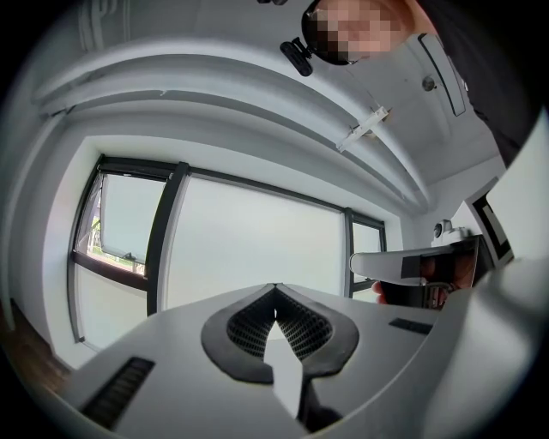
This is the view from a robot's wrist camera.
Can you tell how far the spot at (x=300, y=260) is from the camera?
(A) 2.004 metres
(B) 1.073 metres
(B)
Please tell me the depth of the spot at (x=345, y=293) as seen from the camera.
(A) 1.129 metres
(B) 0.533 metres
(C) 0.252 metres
(A)
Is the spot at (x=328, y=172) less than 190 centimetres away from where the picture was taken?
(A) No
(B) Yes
(B)
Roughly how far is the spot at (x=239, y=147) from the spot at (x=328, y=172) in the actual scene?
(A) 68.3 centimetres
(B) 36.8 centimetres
(A)
